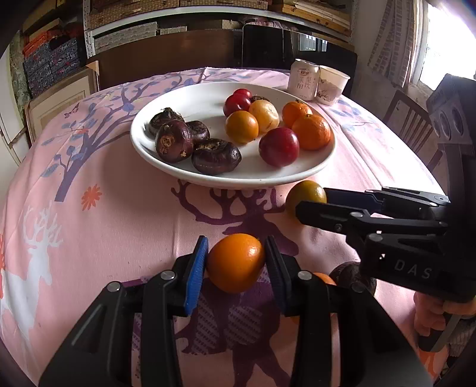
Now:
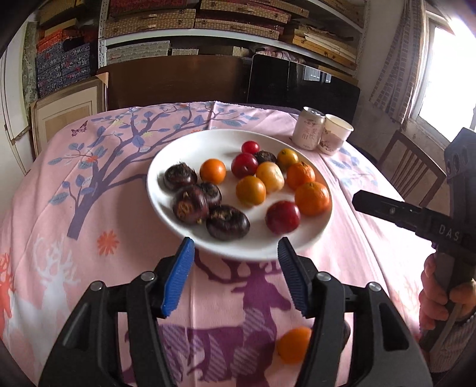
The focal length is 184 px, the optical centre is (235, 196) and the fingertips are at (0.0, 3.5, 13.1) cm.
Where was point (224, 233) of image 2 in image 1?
[211, 164]
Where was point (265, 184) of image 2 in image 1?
[257, 120]
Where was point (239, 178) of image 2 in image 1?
[229, 114]
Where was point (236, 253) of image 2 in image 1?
[227, 180]
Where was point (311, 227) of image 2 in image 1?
[312, 161]
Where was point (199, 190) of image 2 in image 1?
[182, 124]
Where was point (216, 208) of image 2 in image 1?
[202, 142]
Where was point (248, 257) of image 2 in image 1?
[241, 183]
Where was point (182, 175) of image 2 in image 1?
[168, 118]
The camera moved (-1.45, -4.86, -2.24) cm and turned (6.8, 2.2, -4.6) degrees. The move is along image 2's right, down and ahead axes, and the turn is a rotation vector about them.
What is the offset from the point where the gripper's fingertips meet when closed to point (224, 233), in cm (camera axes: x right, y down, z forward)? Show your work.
Same point in image 1: (211, 164)
Lens distortion: small
Without the rotation = (211, 164) rotated by (-6.8, -2.2, 4.6) degrees = (206, 184)
Parallax in y = 184 - 233 = -49 px
Pixels from centre = 184 - 196 = -12 px
Depth = (focal length * move down - pixels from centre * move ahead) / parallax = (184 * (-4.86) - (-12) * (-2.24)) / (-49) = (-894.24 - 26.88) / (-49) = -921.12 / (-49) = 18.8 cm
Right of the camera = (x - centre x) * depth / focal length = (224 - 235) * 18.8 / 184 = -1.1 cm
Down from the camera = (y - centre y) * depth / focal length = (233 - 196) * 18.8 / 184 = 3.8 cm
From the fingertips = (right, down, depth) - fingertips = (-1.1, 3.8, 18.8) - (0.0, 3.5, 13.1) = (-1.1, 0.3, 5.7) cm
Between the fingers? no
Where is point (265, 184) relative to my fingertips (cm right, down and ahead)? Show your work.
Same point in image 1: (257, 120)
Lens distortion: too large to triangulate
Depth by eye: about 23.9 cm
Right of the camera = (x - centre x) * depth / focal length = (265 - 235) * 23.9 / 184 = 3.9 cm
Down from the camera = (y - centre y) * depth / focal length = (184 - 196) * 23.9 / 184 = -1.6 cm
From the fingertips = (right, down, depth) - fingertips = (3.9, -1.6, 23.9) - (0.0, 3.5, 13.1) = (3.9, -5.1, 10.8) cm
Between the fingers? no
